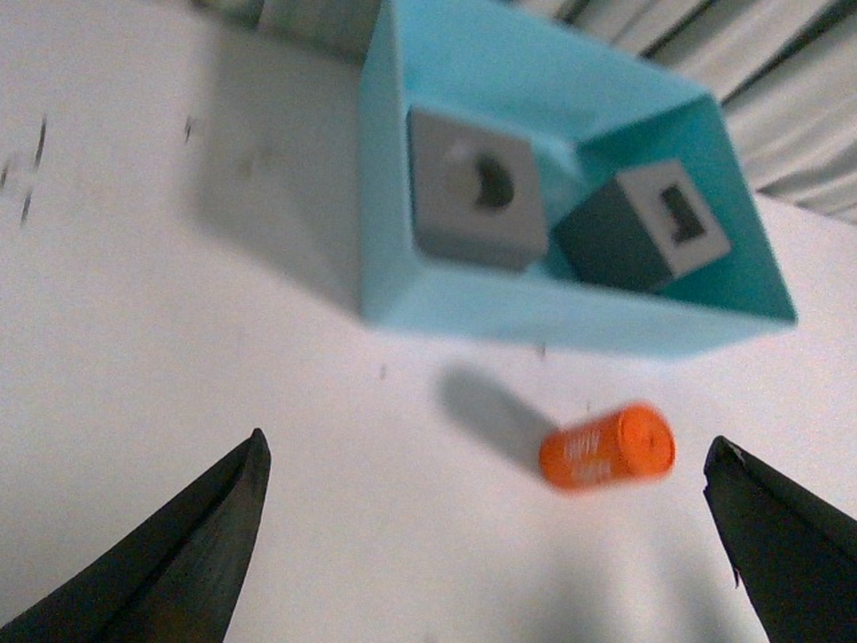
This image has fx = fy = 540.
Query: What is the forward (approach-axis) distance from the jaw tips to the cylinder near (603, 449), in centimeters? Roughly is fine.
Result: 16 cm
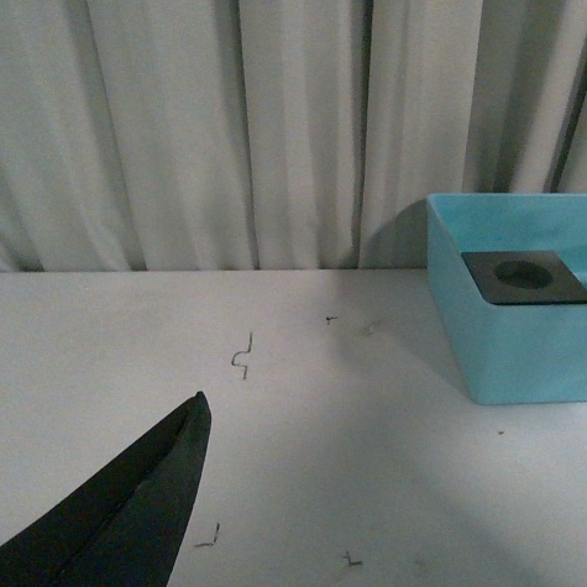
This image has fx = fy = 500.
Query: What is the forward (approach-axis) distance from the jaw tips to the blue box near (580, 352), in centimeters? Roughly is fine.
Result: 23 cm
